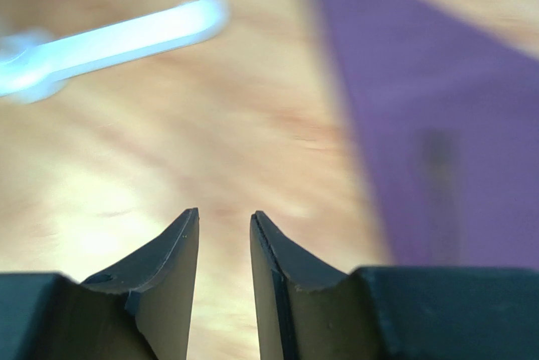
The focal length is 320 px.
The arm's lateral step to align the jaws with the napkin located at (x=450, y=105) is 22.6 cm right.
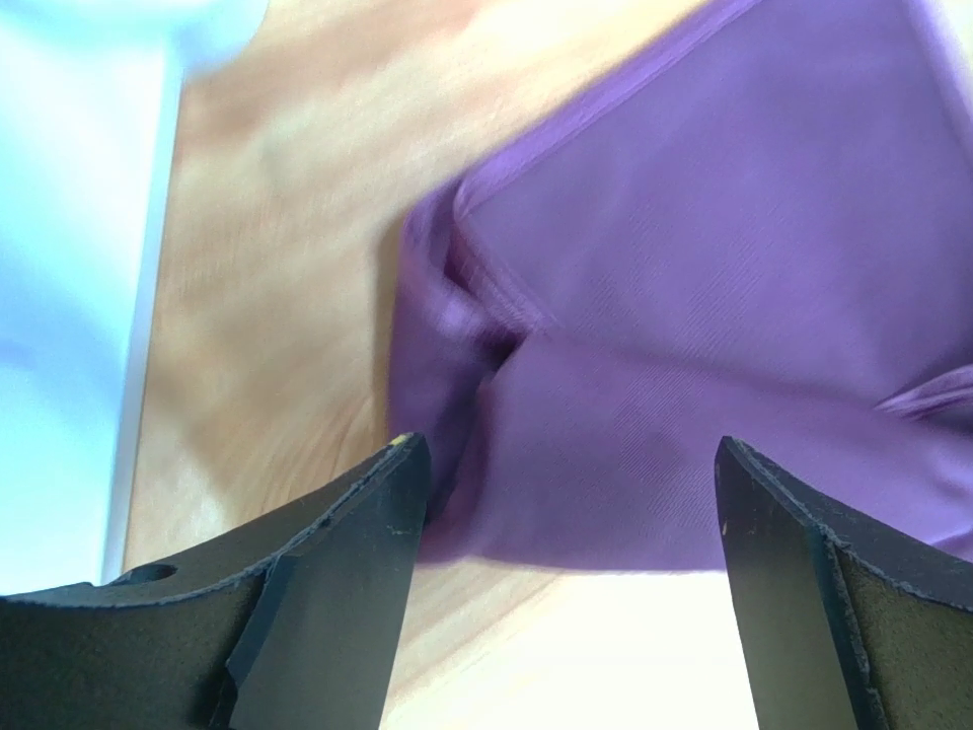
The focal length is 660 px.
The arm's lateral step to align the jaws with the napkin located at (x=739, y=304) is 5.2 cm right.
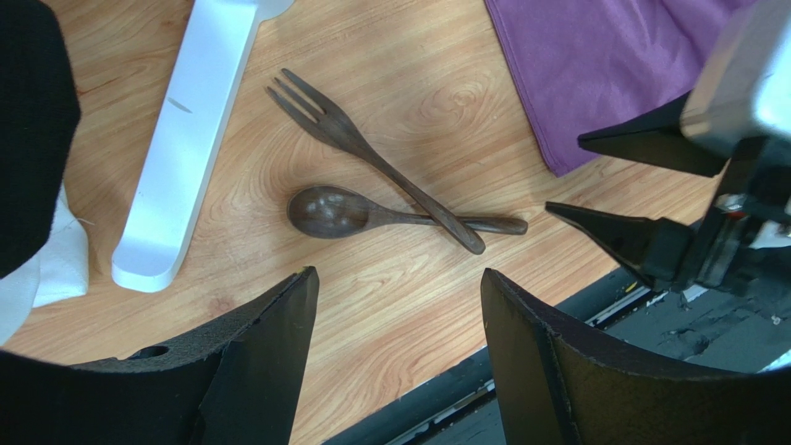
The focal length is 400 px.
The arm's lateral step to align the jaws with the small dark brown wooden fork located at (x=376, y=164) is 1.5 cm left.
